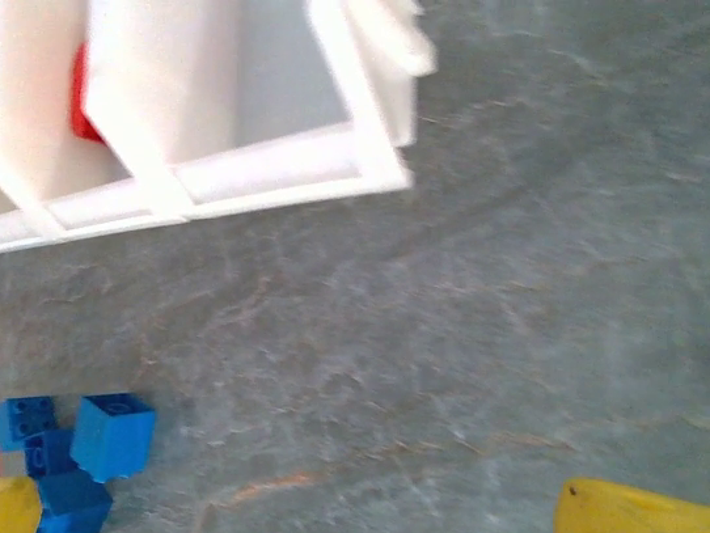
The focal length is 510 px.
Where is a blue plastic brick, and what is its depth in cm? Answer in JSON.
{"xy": [114, 424], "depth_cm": 28.5}
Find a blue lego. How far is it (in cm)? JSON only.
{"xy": [76, 503], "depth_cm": 31.4}
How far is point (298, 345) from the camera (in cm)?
24.3
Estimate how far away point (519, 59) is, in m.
0.187
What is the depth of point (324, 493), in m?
0.229
